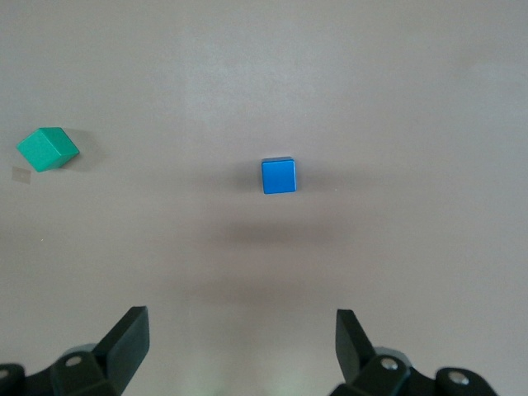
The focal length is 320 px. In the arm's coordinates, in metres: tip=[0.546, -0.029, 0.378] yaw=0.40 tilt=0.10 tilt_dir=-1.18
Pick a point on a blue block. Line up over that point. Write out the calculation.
Blue block: pixel (279, 181)
Where the gripper would land: (257, 186)
Gap right in the image ≈ 0.033 m
Gap up in the image ≈ 0.017 m
Image right, in the arm's axes = (cos(yaw), sin(yaw)) = (cos(0.40), sin(0.40)) = (0.921, 0.389)
Image up, in the arm's axes = (-sin(yaw), cos(yaw)) = (-0.389, 0.921)
Move = gap right × image right + gap up × image up = 0.033 × (0.921, 0.389) + 0.017 × (-0.389, 0.921) = (0.024, 0.028) m
Goal = tip + move = (0.546, -0.029) + (0.024, 0.028) = (0.570, -0.001) m
Distance to move = √(0.024² + 0.028²) = 0.037 m
Lined up to begin with (within 0.02 m)? 0.037 ≥ 0.02, so no
